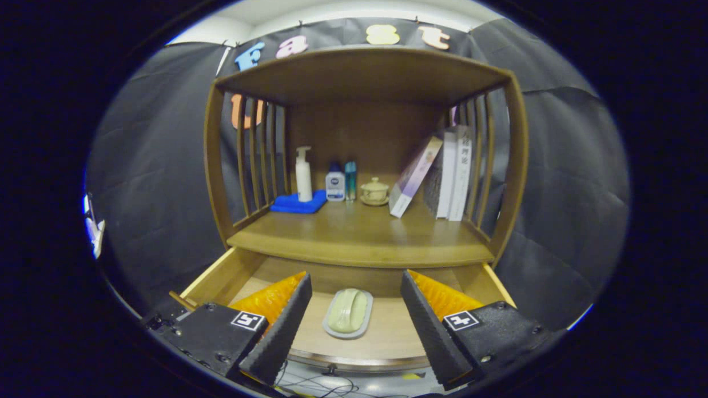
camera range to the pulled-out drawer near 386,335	0.210 metres.
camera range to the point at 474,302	0.076 metres.
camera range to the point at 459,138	0.358 metres.
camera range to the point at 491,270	0.229 metres.
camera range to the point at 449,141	0.374 metres.
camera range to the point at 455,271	0.340 metres.
